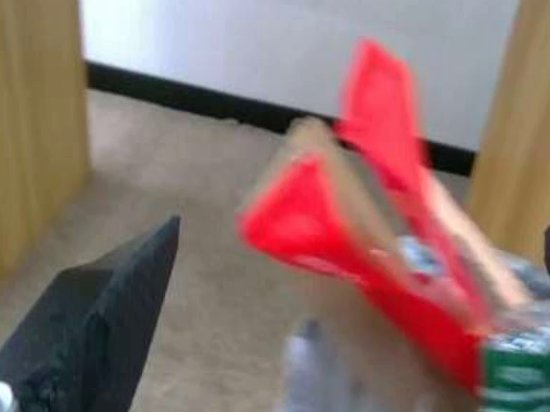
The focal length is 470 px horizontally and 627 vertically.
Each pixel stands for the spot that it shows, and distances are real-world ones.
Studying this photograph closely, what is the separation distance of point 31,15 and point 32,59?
4.8 centimetres

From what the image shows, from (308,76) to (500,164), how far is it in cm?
56.9

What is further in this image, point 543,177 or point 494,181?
point 494,181

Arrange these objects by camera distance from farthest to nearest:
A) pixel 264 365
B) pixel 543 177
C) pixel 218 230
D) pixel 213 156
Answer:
pixel 213 156 > pixel 218 230 > pixel 264 365 > pixel 543 177

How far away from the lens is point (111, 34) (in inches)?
45.24

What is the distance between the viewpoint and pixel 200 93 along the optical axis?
1148 millimetres

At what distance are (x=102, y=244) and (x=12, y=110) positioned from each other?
0.188 metres

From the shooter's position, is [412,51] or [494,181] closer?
[494,181]

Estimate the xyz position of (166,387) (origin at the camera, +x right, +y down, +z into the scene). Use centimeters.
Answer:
(-13.0, 16.6, 57.3)

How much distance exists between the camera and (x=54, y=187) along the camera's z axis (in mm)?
835

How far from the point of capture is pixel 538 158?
50.9cm

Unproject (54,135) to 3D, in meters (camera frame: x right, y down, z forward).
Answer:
(-0.361, -0.086, 0.821)

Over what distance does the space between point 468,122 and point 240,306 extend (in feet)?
2.279

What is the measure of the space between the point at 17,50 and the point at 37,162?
0.136 m

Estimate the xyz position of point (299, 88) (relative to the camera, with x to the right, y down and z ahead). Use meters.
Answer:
(0.062, -0.205, 1.117)

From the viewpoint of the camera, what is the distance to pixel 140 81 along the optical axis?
1.160 meters

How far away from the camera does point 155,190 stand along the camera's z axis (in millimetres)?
905

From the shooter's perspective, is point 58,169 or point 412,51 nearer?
point 58,169

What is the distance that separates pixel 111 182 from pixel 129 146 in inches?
4.88

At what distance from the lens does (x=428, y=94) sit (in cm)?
107.4

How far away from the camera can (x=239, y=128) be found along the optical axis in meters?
1.147

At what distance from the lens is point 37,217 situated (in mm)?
794

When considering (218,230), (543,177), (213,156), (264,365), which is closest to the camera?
(543,177)
